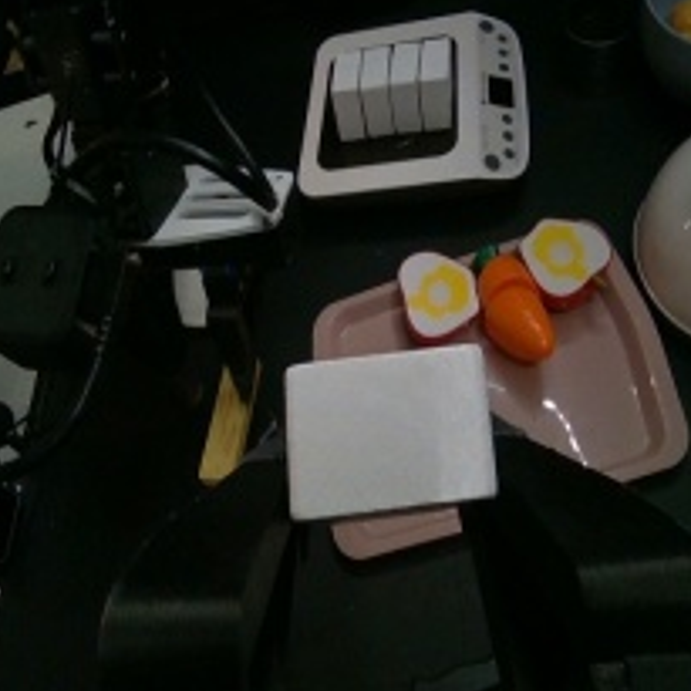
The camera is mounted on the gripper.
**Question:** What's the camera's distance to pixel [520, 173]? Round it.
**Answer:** 41 cm

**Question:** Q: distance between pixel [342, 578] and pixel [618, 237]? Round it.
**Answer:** 27 cm

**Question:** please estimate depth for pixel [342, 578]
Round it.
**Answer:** 33 cm

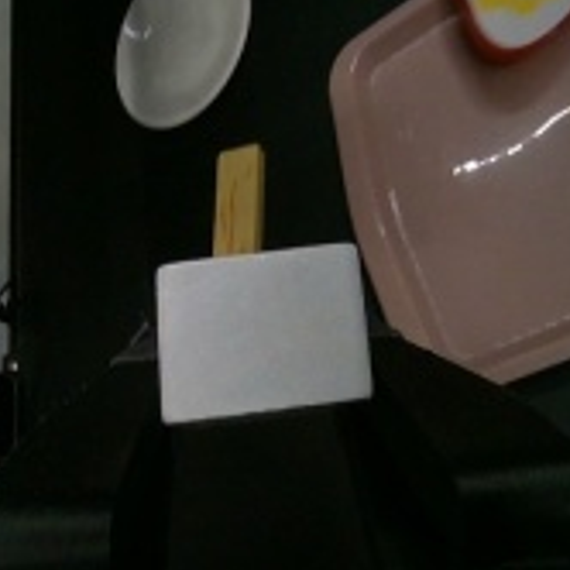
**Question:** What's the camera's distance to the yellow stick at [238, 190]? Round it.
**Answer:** 30 cm

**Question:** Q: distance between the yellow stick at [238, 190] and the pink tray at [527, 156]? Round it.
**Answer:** 14 cm

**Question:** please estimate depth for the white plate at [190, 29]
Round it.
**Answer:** 35 cm

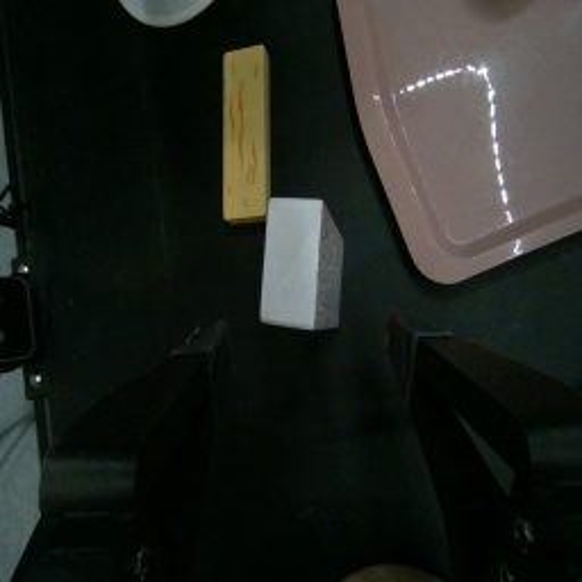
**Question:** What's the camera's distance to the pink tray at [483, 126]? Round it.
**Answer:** 19 cm

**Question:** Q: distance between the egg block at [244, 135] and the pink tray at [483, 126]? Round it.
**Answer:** 13 cm

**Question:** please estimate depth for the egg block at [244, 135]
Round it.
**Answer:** 21 cm

